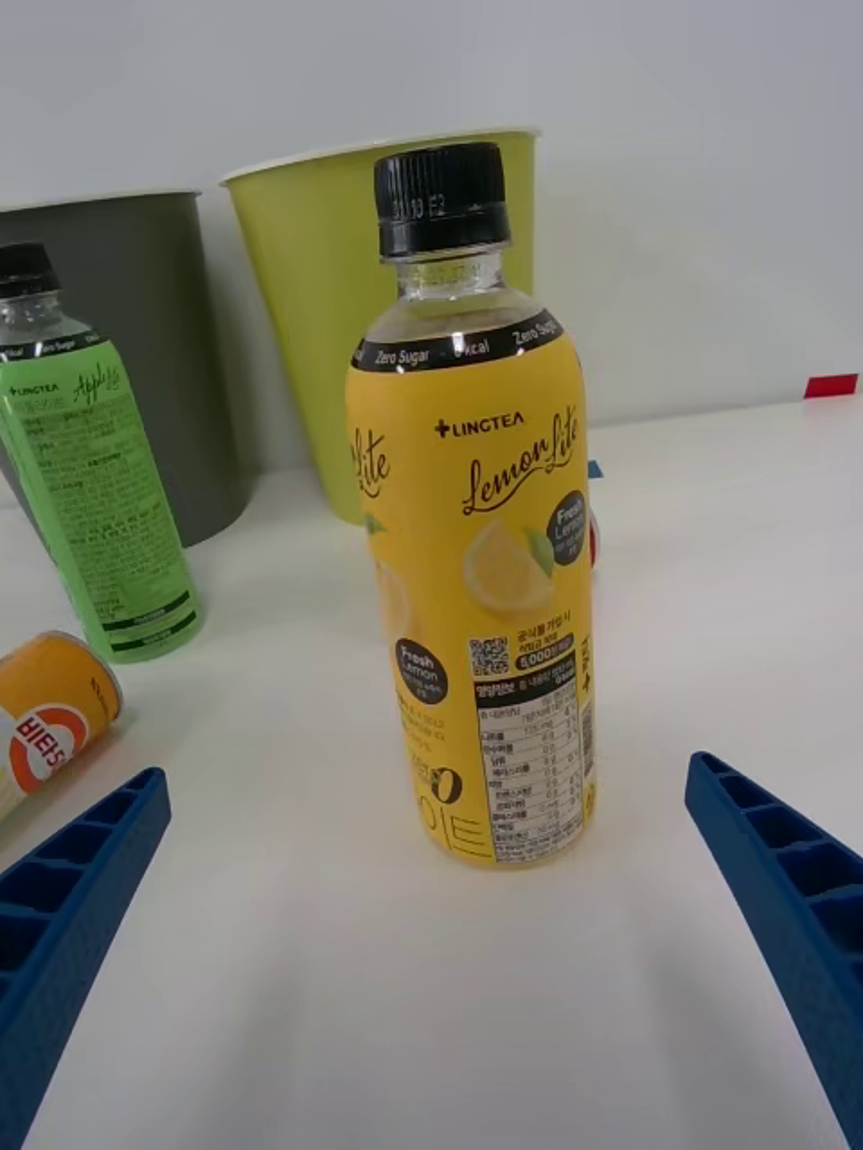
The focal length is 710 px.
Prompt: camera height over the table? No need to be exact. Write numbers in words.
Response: Twenty centimetres.

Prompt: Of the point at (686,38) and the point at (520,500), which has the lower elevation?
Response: The point at (520,500).

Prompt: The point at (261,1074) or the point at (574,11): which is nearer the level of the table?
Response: The point at (261,1074).

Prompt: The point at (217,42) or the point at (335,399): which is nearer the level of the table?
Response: The point at (335,399).

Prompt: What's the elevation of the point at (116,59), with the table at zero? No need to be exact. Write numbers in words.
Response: Thirty-two centimetres.

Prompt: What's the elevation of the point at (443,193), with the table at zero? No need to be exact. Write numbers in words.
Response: Twenty centimetres.

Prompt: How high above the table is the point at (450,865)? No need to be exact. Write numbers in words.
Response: Zero centimetres.

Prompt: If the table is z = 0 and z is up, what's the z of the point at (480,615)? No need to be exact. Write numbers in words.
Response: Ten centimetres.

